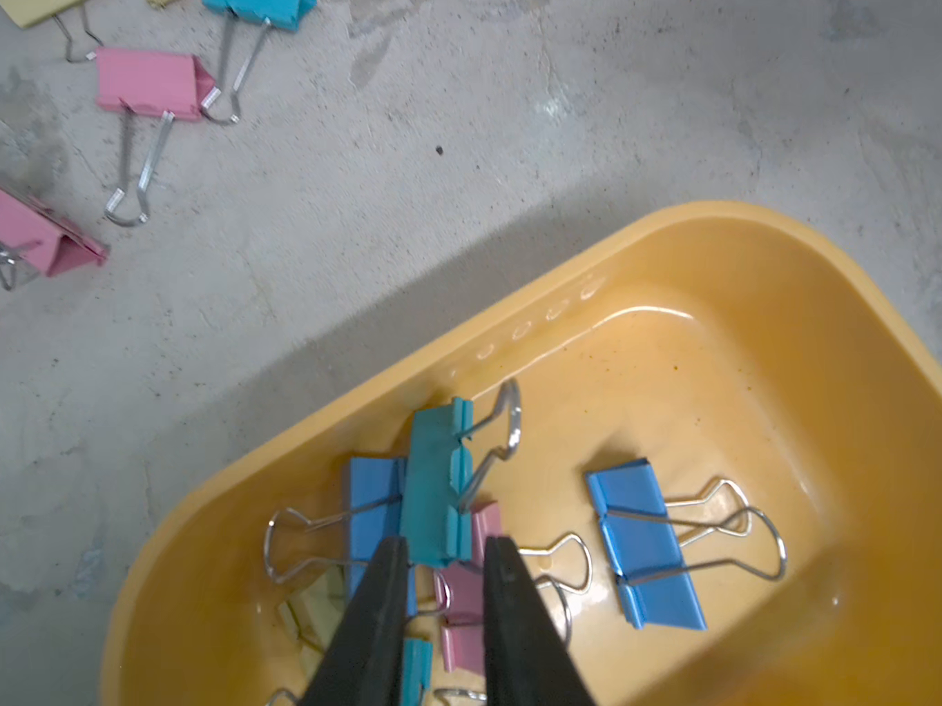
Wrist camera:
Teleop here, how wide is the teal clip at (436,524) so I can set the jaws (meters)? Roughly is fine.
0.02 metres.
Estimate depth: the teal clip at (436,524). I need it in meters. Roughly is fine.
0.14 metres.
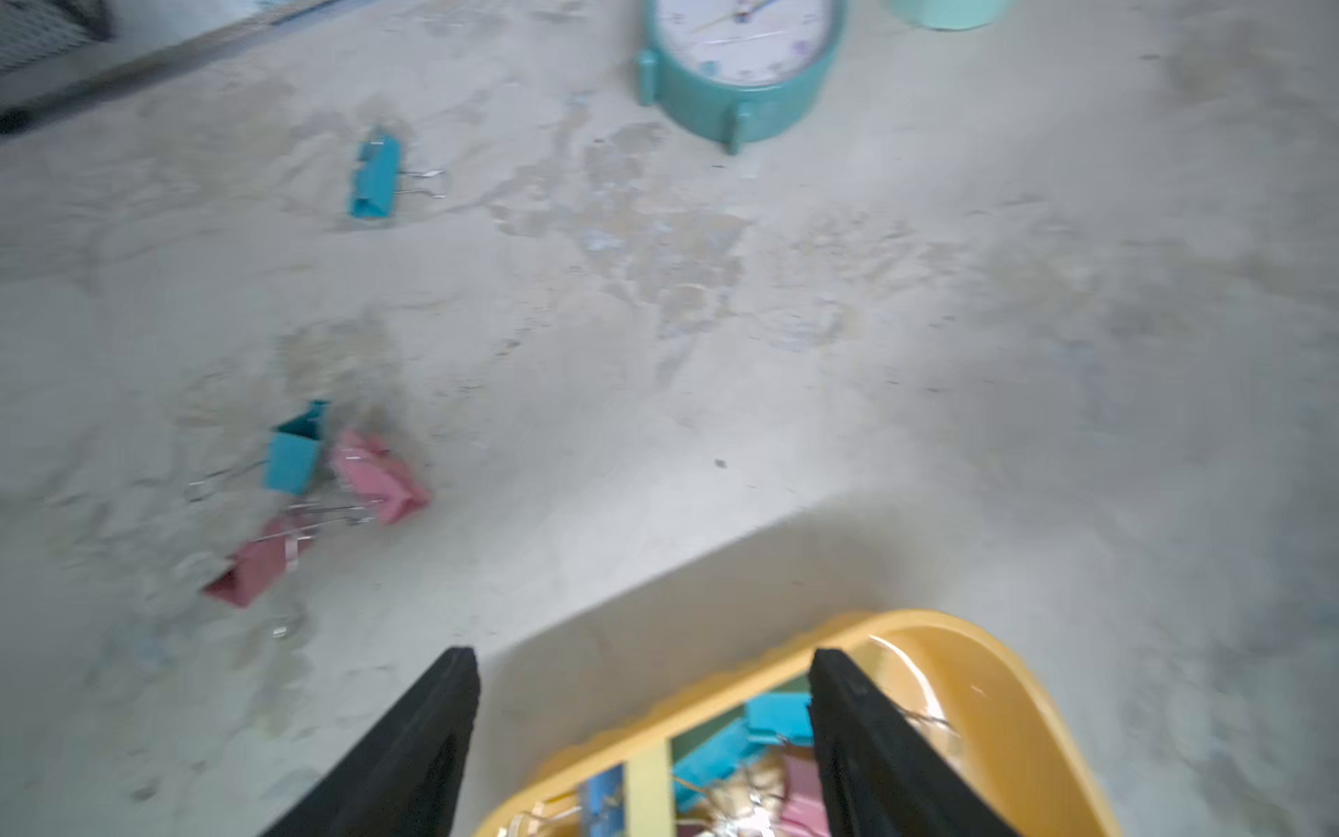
Estimate depth: the glossy pink clip at (374,475). I need it in meters. Roughly is fine.
0.24 metres.
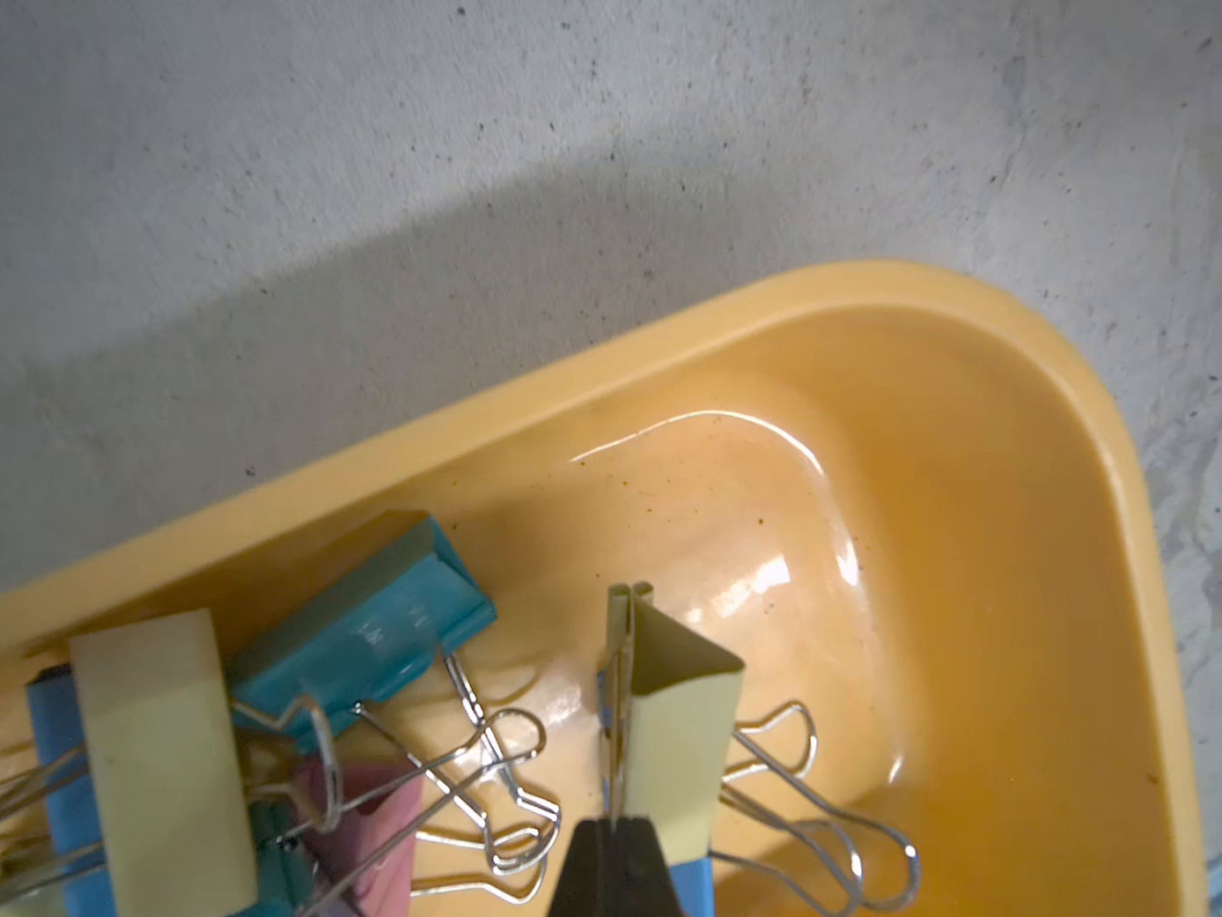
Estimate depth: the teal binder clip at (408,607). I need it in meters. Roughly is fine.
0.12 metres.
